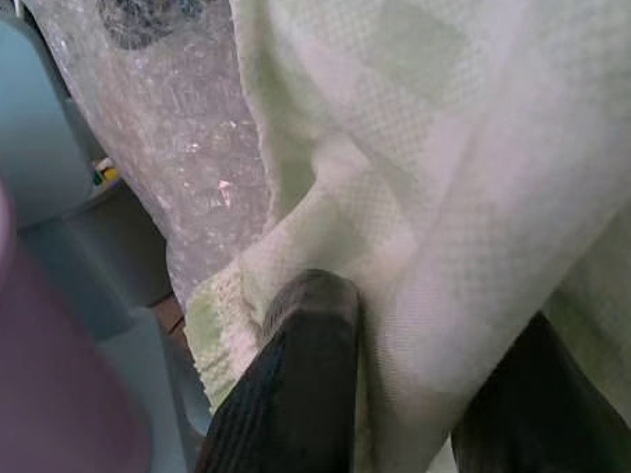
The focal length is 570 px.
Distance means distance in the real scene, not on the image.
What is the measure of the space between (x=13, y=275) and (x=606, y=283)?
0.374 metres

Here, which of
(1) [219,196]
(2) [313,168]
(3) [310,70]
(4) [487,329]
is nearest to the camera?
(4) [487,329]

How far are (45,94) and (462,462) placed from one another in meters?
0.535

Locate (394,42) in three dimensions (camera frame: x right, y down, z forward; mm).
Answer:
(10, -25, 74)

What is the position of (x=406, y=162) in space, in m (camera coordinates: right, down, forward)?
(0.013, -0.010, 0.080)

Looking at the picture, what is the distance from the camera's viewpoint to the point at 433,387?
6.7 cm

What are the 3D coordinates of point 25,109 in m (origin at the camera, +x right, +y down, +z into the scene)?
(-0.253, -0.111, 0.517)

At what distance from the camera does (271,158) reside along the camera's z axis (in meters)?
0.121

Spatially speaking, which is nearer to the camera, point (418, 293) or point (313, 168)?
point (418, 293)

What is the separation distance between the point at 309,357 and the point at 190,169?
5.08 inches

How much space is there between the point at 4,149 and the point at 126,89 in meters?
0.408

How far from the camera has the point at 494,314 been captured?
60mm

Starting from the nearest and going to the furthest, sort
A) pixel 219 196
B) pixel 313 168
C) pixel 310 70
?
pixel 310 70
pixel 313 168
pixel 219 196

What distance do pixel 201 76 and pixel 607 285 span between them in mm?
114

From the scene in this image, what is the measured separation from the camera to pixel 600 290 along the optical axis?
7.3 cm

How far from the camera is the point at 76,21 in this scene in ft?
0.592

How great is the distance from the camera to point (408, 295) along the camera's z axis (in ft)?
0.226

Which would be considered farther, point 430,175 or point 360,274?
point 360,274

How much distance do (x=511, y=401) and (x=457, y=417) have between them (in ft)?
0.043

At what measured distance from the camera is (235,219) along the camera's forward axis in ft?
0.596

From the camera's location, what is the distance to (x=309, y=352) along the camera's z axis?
0.065m

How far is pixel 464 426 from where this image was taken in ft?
0.229

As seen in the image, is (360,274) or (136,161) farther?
(136,161)
